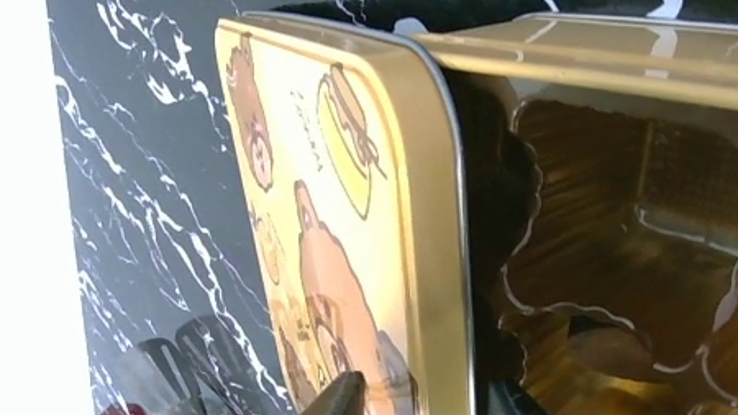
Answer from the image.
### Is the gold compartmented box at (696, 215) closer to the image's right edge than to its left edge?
yes

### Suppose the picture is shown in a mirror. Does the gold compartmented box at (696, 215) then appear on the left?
yes

